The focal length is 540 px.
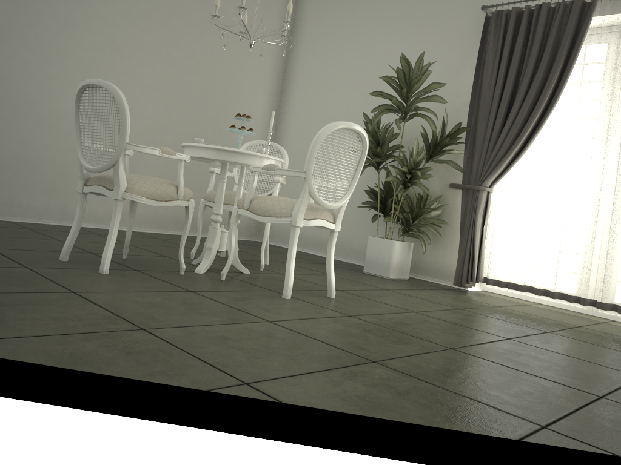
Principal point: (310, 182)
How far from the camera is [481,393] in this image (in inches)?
70.3

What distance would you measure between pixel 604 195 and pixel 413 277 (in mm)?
1917

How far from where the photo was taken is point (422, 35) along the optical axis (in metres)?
5.72

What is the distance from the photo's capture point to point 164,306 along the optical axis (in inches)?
93.3

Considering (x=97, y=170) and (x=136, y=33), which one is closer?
(x=97, y=170)

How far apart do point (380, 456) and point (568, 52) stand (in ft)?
13.3

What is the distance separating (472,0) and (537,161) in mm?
1837

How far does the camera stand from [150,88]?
5.78m

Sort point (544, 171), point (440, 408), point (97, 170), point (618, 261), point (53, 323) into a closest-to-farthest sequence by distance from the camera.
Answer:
point (440, 408) < point (53, 323) < point (97, 170) < point (618, 261) < point (544, 171)

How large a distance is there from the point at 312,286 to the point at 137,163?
2.94 metres

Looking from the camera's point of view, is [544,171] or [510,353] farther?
[544,171]

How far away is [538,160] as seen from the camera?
183 inches

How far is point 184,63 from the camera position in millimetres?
6053

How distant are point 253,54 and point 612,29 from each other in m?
4.00

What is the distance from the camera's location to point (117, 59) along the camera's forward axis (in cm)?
550

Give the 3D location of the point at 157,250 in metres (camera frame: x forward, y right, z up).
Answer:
(4.36, -1.25, -0.56)

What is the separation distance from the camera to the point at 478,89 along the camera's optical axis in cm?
500

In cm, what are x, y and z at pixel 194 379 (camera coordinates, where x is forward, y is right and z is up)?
(151, -33, -56)

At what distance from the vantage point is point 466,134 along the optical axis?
16.3 feet

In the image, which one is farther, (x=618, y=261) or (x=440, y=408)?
(x=618, y=261)

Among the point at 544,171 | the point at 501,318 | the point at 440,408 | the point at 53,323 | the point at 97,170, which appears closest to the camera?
the point at 440,408

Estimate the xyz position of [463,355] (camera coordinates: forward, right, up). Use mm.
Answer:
(2298, 657, -747)

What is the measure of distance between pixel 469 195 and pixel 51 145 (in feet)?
12.9
